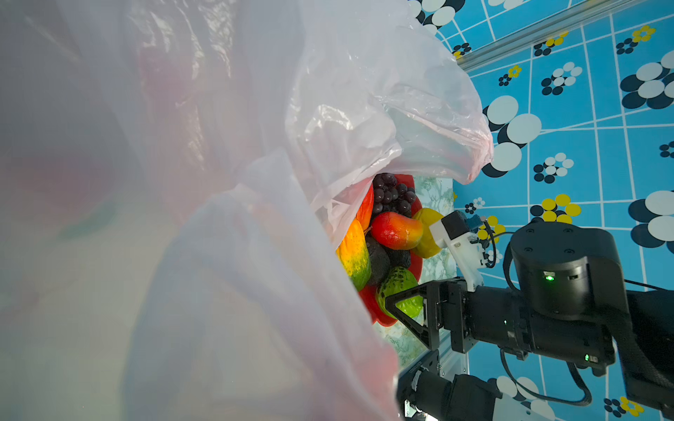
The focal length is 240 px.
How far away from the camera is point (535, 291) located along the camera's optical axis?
0.20m

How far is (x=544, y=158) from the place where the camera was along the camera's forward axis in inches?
24.93

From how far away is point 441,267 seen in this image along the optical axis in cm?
63.3

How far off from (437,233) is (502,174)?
521mm

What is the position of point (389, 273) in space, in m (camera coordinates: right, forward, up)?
(0.064, 0.361, -0.108)

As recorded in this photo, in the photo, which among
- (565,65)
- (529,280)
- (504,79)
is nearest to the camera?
(529,280)

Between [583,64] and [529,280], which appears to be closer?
[529,280]

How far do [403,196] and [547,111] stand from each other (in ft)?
1.81

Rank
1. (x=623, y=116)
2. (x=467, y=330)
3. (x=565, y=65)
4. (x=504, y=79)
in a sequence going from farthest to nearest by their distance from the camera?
(x=504, y=79) → (x=565, y=65) → (x=623, y=116) → (x=467, y=330)

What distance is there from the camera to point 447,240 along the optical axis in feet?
1.00

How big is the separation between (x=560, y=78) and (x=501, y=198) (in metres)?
0.32

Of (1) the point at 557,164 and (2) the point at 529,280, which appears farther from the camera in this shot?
(1) the point at 557,164

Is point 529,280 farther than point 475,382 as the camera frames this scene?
No

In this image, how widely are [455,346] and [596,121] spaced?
0.66m

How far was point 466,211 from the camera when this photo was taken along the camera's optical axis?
764 millimetres

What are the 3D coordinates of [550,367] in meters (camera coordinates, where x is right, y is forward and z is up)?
(0.518, 0.605, -0.408)

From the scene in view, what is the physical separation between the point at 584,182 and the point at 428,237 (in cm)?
49.8

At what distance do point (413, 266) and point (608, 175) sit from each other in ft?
1.75

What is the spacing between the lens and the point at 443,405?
422 mm

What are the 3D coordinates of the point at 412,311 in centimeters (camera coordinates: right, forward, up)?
(8.2, 30.1, -13.5)

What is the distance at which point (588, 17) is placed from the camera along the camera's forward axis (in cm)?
57.7

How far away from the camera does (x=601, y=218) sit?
0.55m

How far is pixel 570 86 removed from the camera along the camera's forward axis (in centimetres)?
60.3
